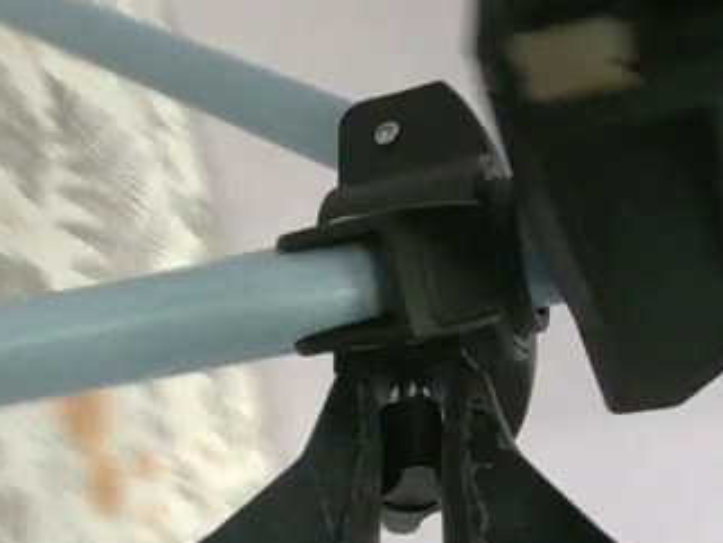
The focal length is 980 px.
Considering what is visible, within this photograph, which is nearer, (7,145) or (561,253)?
(561,253)

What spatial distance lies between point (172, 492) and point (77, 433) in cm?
8.2

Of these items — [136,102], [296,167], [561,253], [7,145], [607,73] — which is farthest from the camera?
[296,167]

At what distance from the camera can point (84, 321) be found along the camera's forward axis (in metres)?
0.131

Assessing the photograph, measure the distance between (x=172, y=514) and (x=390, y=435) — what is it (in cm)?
43.0

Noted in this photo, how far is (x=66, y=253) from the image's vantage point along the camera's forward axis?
0.474m

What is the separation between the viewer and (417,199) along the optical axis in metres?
0.138

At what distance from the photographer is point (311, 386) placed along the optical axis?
2.282ft

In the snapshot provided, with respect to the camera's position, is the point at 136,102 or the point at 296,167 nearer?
the point at 136,102

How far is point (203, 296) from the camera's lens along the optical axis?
0.134 m

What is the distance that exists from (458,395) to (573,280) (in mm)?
21

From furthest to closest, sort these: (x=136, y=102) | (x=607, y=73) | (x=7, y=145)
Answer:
(x=136, y=102) > (x=7, y=145) > (x=607, y=73)

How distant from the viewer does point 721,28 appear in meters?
0.084

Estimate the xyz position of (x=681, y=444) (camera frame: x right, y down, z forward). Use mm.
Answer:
(197, 107, 589)

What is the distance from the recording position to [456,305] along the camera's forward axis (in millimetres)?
133

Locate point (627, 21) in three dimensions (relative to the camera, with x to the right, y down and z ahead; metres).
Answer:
(0.024, -0.022, 0.085)

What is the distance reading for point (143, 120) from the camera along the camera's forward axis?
21.93 inches

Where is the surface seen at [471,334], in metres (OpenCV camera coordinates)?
(0.015, 0.009, 0.134)

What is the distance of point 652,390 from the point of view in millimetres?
147

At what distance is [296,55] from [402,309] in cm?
50.9

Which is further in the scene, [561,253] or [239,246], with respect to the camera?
[239,246]

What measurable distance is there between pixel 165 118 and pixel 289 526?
521 millimetres

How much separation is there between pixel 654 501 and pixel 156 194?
1.153ft
